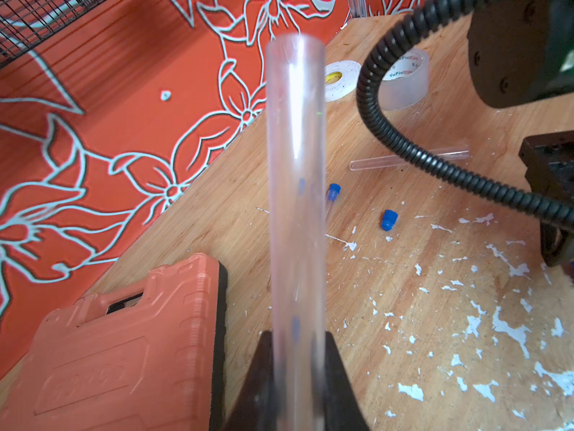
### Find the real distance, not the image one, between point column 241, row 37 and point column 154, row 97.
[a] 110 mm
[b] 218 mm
b

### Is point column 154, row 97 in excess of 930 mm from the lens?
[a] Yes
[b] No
b

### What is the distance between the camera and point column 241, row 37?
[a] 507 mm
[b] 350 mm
a

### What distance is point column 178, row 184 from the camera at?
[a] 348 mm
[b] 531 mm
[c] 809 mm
b

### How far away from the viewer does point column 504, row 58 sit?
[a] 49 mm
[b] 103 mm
b

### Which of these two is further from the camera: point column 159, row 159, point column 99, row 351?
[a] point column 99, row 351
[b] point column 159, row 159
b

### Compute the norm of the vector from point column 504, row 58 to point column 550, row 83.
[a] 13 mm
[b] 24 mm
b

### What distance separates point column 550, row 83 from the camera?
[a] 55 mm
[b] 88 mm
b

